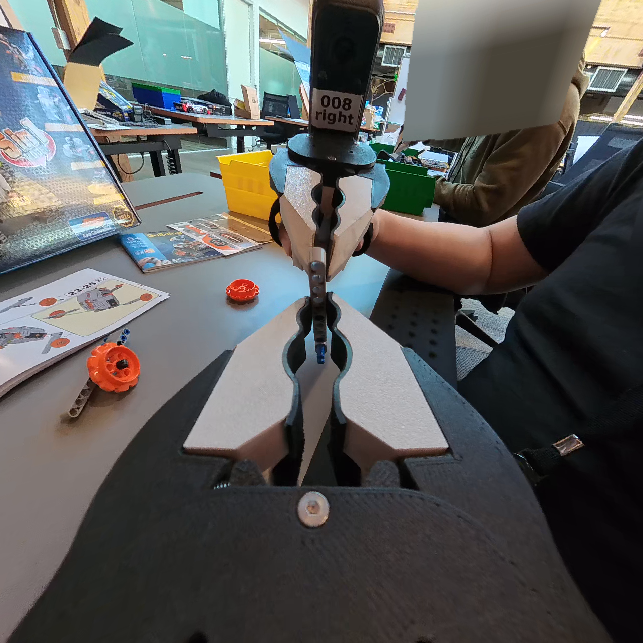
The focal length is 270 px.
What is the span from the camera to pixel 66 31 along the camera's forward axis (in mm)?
2062

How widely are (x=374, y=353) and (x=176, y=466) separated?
0.211 ft

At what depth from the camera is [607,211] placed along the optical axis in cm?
25.9

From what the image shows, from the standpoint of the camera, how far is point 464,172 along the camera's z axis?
96.8 cm

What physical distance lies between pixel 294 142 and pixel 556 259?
12.51 inches

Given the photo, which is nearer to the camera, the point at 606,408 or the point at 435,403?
the point at 435,403

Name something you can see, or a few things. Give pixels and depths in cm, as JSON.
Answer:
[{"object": "blue pin", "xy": [320, 356], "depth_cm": 15.4}, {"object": "green bin", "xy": [407, 191], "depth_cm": 75.4}, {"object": "open instruction booklet", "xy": [69, 309], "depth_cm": 28.1}, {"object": "grey holed beam", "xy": [317, 283], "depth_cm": 12.3}, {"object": "large box", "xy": [45, 156], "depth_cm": 31.7}, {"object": "loose orange wheel", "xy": [242, 290], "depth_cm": 32.8}]

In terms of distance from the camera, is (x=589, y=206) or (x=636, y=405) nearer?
(x=636, y=405)

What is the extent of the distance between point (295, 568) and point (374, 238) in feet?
1.018

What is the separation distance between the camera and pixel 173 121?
2.152 meters

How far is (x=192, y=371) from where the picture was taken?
242 mm

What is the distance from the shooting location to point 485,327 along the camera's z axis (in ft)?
5.191

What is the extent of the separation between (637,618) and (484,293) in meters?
0.320

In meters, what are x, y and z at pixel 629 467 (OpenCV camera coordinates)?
(0.181, 0.086, 0.159)

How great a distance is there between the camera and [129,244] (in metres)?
0.398

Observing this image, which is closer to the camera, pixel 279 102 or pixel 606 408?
pixel 606 408

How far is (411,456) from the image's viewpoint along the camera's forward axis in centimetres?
6.3

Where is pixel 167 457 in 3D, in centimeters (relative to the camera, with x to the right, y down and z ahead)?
(-3.6, 3.2, 6.3)
